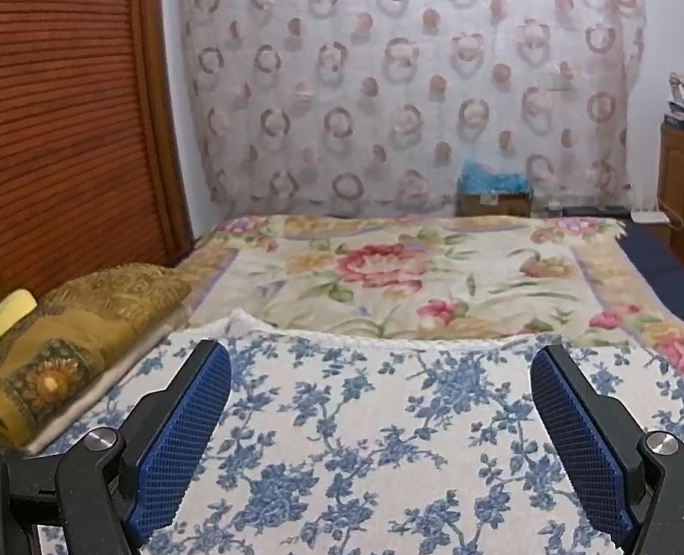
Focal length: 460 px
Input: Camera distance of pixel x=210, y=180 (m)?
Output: 2.35 m
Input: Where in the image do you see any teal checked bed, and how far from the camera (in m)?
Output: The camera can't see the teal checked bed from here.
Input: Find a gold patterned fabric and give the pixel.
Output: x=94, y=317
